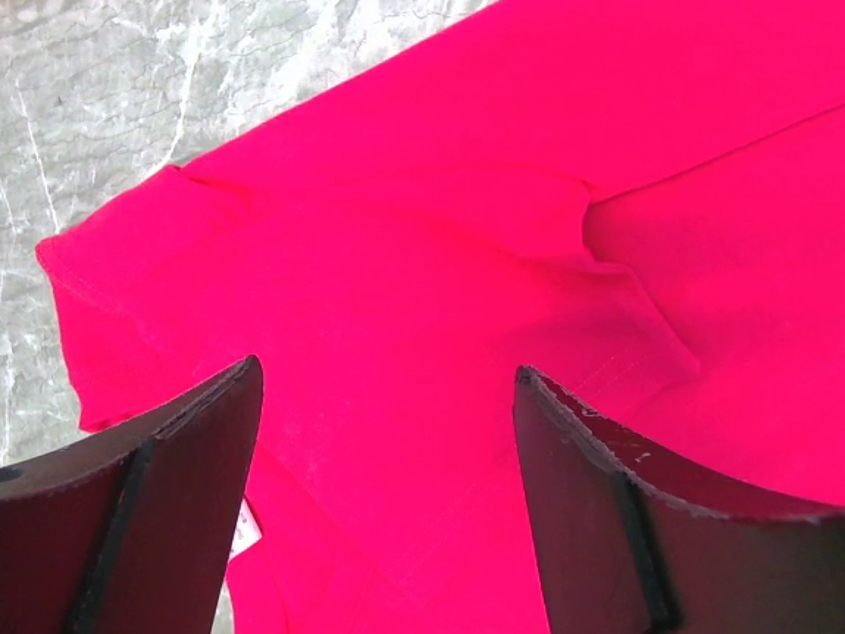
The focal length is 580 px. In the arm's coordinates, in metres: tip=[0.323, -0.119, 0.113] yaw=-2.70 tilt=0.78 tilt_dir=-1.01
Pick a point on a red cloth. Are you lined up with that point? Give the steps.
Red cloth: pixel (612, 183)
Going straight down, the gripper lands at: (422, 326)
Offset right in the image: about 0.074 m
Offset up in the image: about 0.059 m
Image right, in the arm's axes = (cos(yaw), sin(yaw)) = (cos(-2.70), sin(-2.70)) = (-0.904, -0.427)
Image up, in the arm's axes = (-sin(yaw), cos(yaw)) = (0.427, -0.904)
Move = offset right * image right + offset up * image up = 0.074 * (-0.904, -0.427) + 0.059 * (0.427, -0.904) = (-0.042, -0.085) m
New position = tip + move = (0.323, -0.119) + (-0.042, -0.085) = (0.281, -0.204) m
Distance to move = sqrt((-0.042)^2 + (-0.085)^2) = 0.095 m
Lined up (within 0.02 m)? 0.095 >= 0.02, so no
